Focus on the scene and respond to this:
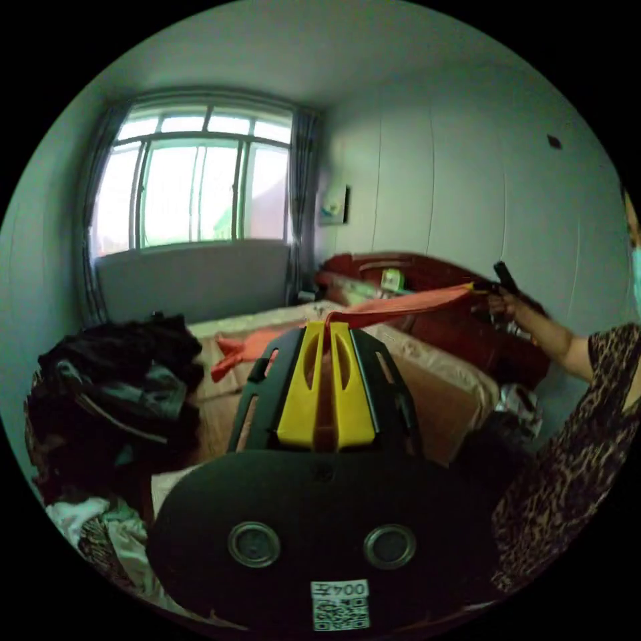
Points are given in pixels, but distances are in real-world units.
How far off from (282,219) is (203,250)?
1149 millimetres

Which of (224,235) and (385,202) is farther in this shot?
(224,235)

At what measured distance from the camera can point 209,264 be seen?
1966mm

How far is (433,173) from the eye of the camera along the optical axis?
111.6 cm

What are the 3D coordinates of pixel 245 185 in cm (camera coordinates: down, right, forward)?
(-177.8, -99.4, 185.5)

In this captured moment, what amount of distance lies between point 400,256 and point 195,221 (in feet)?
7.75

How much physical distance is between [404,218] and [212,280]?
2.26 m

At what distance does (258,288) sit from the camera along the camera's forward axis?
2524mm

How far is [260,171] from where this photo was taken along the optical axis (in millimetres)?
1859

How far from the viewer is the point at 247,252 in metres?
2.20

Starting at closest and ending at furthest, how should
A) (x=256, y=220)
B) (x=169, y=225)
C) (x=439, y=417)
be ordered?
(x=439, y=417) → (x=169, y=225) → (x=256, y=220)

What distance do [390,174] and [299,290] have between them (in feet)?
6.66

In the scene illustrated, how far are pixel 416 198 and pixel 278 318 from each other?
1.79 metres

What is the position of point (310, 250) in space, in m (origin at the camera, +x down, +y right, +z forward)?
(-1.137, -0.213, 2.689)

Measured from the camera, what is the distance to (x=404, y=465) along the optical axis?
0.154 ft

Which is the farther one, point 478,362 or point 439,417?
point 478,362

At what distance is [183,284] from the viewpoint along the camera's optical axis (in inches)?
73.11

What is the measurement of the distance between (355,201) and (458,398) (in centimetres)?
213.2

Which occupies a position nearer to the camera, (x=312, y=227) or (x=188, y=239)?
(x=188, y=239)

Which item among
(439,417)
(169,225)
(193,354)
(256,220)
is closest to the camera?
(439,417)

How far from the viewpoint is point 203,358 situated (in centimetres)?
120.8

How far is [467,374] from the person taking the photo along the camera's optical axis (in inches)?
44.67

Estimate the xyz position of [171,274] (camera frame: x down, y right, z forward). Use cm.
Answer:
(-60.5, -178.4, 171.9)
